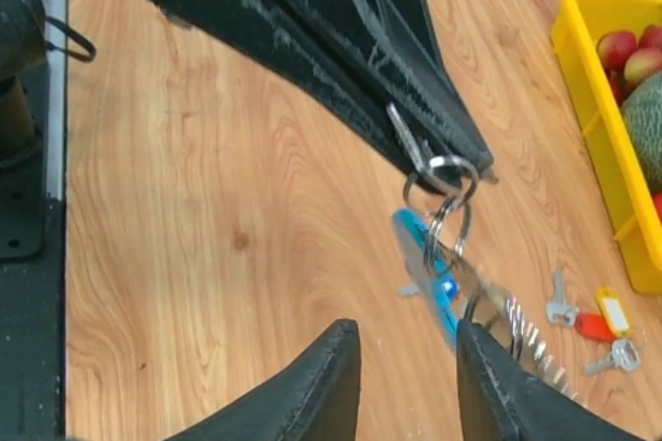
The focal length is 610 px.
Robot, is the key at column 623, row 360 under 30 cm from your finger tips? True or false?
False.
